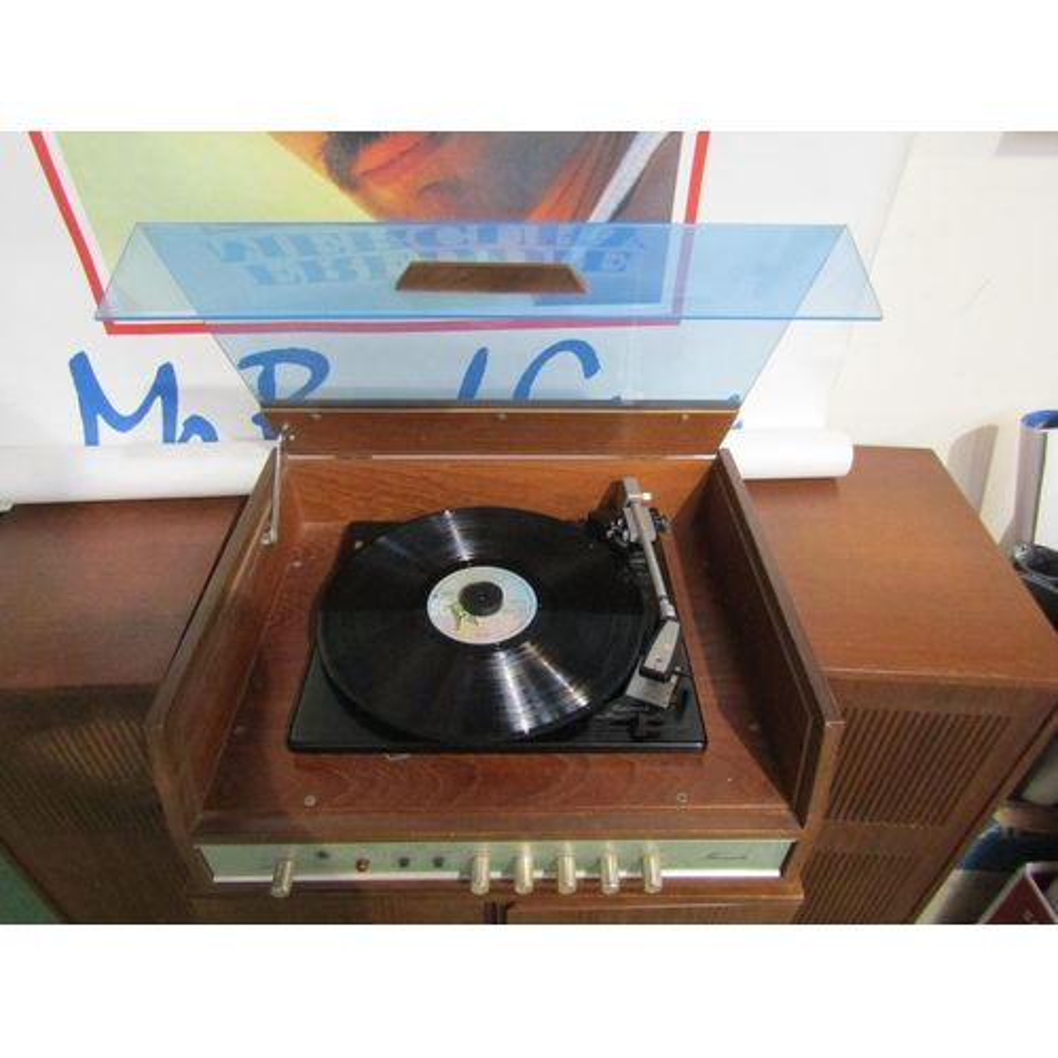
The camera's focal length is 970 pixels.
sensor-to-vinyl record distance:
34.9 in
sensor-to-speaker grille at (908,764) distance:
38.3 in
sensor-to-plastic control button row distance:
30.9 in
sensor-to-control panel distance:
31.8 in
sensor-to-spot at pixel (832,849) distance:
42.3 in
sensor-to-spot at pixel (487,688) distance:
33.3 in
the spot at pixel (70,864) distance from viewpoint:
42.6 in
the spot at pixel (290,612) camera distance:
37.5 in
